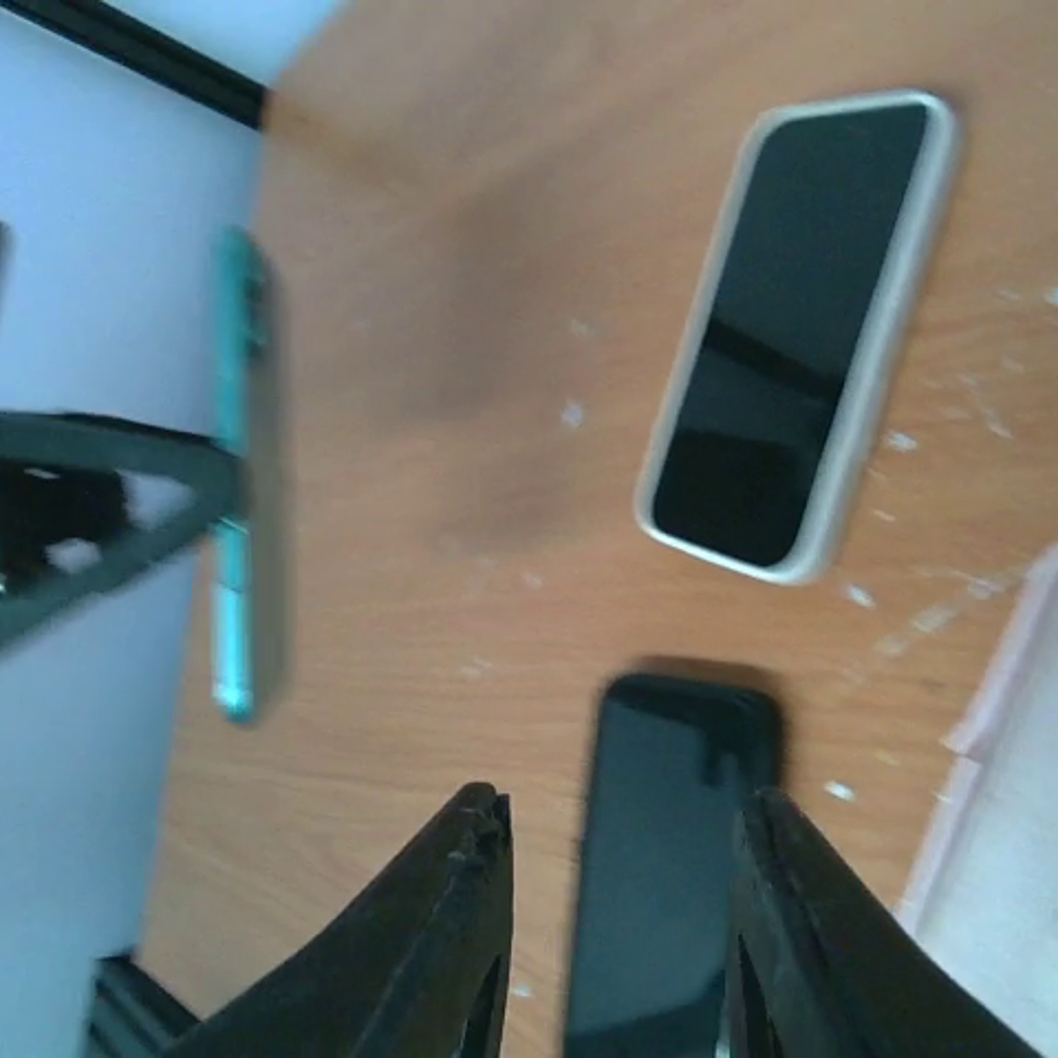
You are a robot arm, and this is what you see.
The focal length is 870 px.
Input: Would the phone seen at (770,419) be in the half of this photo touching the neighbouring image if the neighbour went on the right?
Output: yes
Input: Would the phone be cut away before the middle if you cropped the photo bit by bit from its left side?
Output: no
